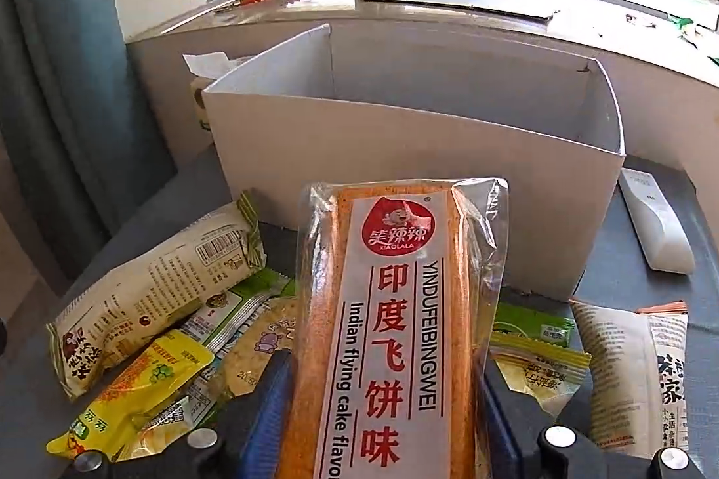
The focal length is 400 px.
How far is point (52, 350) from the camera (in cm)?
20.9
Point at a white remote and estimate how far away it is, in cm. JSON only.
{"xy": [660, 233], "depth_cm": 27.3}
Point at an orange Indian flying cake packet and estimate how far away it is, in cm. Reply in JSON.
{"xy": [376, 458], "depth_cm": 8.7}
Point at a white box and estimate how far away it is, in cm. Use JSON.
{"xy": [306, 105], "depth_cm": 23.0}
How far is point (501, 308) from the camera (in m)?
0.249
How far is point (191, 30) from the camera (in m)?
0.495
